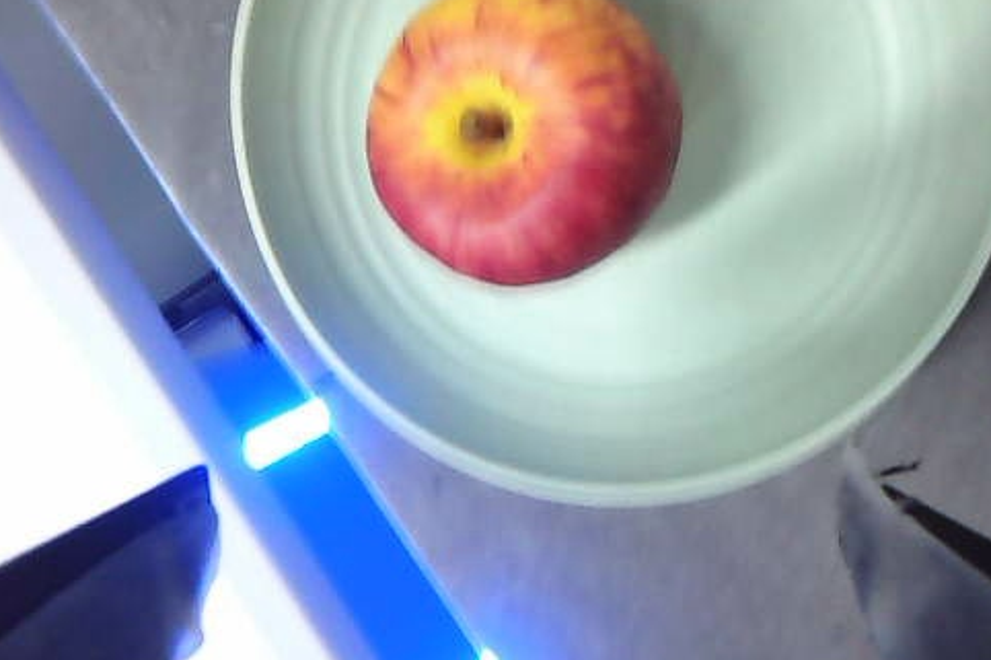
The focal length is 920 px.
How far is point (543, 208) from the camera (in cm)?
19.8
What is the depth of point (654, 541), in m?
0.279
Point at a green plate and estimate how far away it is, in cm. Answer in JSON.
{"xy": [829, 319], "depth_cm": 24.9}
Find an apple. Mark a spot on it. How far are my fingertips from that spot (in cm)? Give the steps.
Where the fingertips would meet: pixel (533, 492), depth ≈ 13.4 cm
Apple: pixel (525, 126), depth ≈ 19.6 cm
Ahead = object depth − fingertip depth = 19.6 − 13.4 = 6.2 cm
Right of the fingertips ≈ -0.2 cm
Down from the fingertips ≈ -6.6 cm
Straight-line distance = √(ahead² + right² + down²) = √(6.2² + (-0.2)² + (-6.6)²) = 9.1 cm
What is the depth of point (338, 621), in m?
0.308
